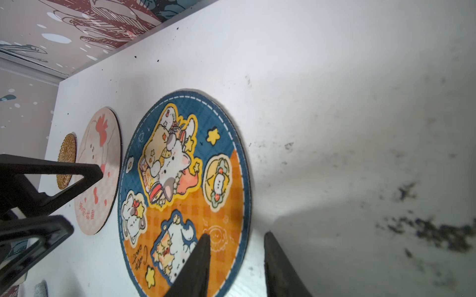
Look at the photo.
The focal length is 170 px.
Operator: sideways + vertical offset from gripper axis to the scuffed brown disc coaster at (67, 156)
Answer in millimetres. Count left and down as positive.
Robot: [350, 81]
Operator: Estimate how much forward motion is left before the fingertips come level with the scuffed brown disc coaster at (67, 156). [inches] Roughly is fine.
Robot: 9
